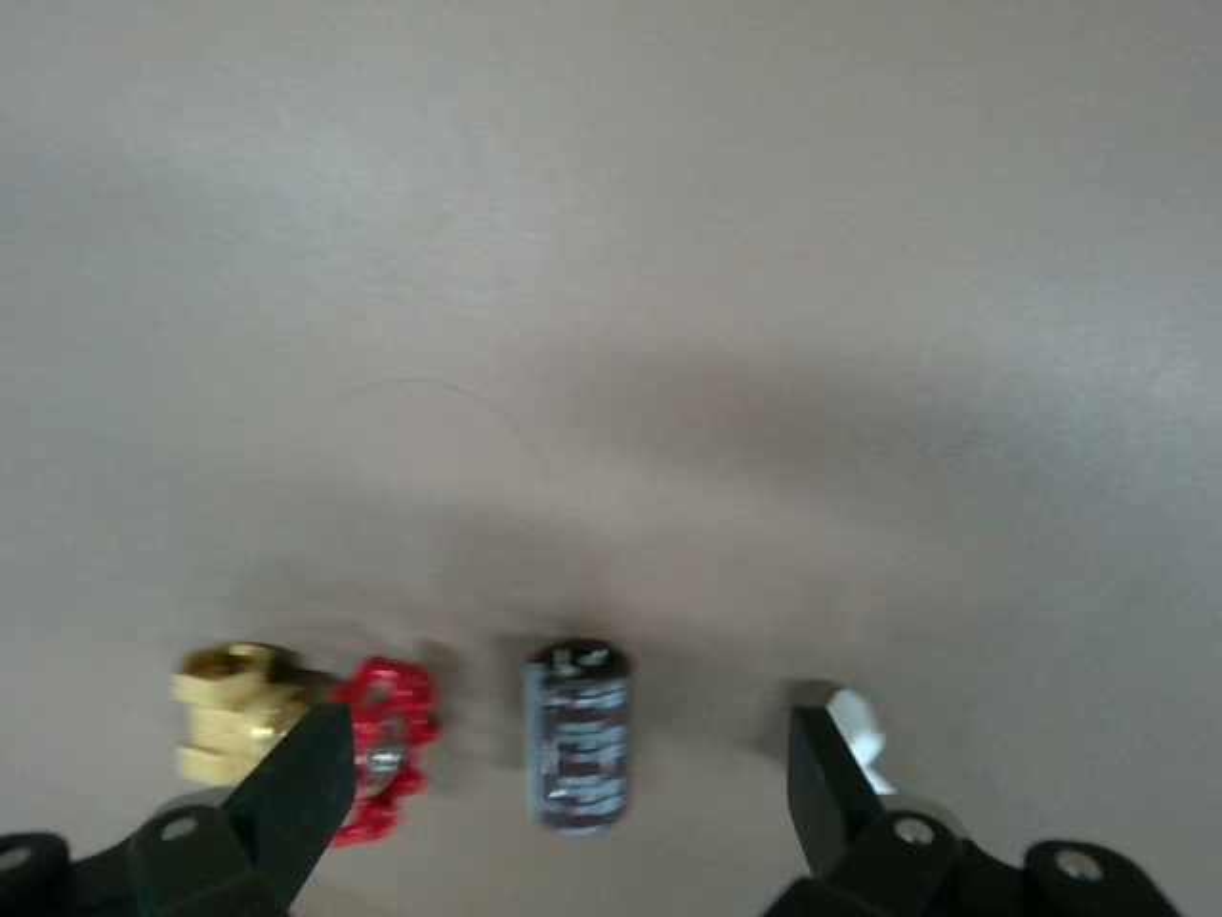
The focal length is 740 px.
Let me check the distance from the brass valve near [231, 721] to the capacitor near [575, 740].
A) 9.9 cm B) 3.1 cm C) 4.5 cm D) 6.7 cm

A

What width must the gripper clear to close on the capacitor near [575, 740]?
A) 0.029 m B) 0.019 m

A

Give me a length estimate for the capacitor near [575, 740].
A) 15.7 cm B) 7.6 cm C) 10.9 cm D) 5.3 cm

D

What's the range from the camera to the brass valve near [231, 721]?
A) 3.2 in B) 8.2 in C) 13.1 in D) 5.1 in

B

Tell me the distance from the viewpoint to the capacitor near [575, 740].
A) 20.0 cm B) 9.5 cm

A

